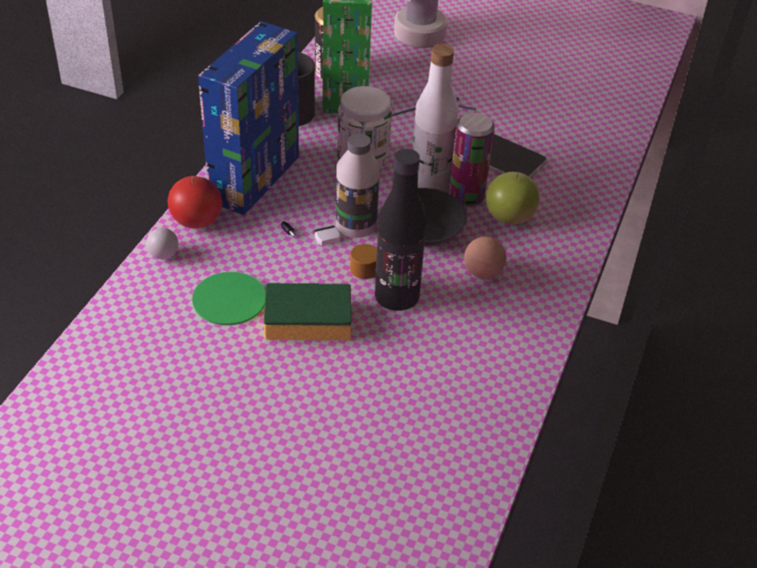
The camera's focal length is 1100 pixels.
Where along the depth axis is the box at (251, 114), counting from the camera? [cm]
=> The depth is 148 cm.
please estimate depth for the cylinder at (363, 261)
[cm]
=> It's roughly 147 cm from the lens.
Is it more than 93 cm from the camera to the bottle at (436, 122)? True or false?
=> true
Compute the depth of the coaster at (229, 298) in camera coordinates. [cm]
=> Estimated at 144 cm.
